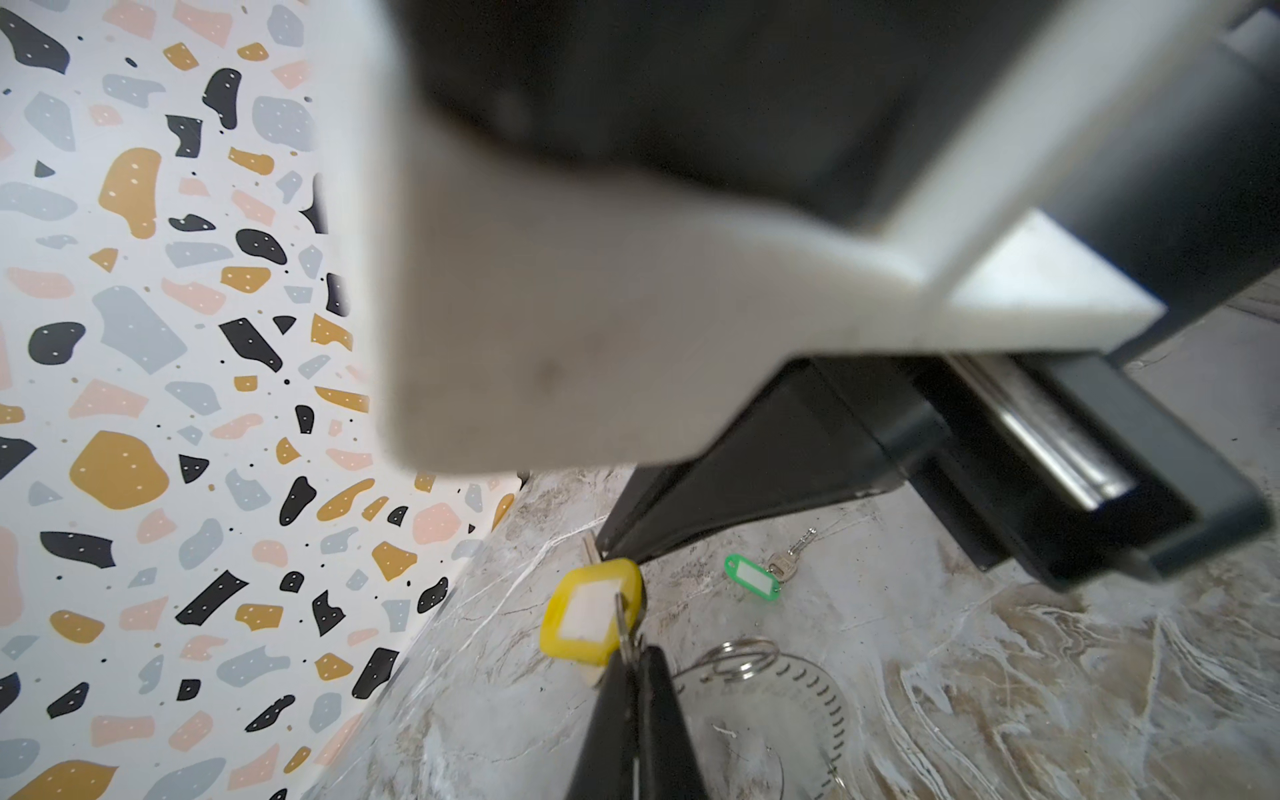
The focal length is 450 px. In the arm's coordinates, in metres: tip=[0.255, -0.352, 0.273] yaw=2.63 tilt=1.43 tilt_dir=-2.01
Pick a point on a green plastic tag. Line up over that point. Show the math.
Green plastic tag: pixel (744, 571)
Going straight down, the gripper lands: below the image
Offset right in the image ≈ -0.016 m
Offset up in the image ≈ 0.180 m
Image right, in the arm's axes = (cos(yaw), sin(yaw)) = (cos(2.63), sin(2.63)) = (-0.872, 0.490)
Image up, in the arm's axes = (-sin(yaw), cos(yaw)) = (-0.490, -0.872)
Move = offset right × image right + offset up × image up = -0.016 × (-0.872, 0.490) + 0.180 × (-0.490, -0.872) = (-0.074, -0.165) m
Goal = tip + move = (0.255, -0.352) + (-0.074, -0.165) = (0.181, -0.517) m
Length of the move = √((-0.074)² + (-0.165)²) = 0.181 m
Lined up to begin with (within 0.02 m)? 0.181 ≥ 0.02, so no
